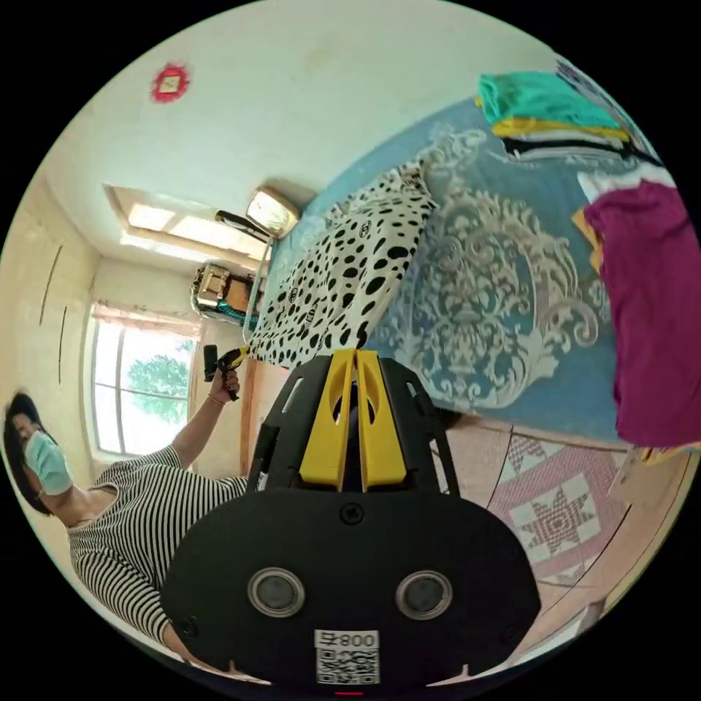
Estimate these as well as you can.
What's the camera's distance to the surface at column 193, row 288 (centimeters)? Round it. 300 cm
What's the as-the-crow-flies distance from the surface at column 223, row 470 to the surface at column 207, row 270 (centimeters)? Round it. 456 cm
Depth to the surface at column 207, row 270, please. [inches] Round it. 115 in
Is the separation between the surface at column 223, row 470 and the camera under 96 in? no
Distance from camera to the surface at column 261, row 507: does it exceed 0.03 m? yes
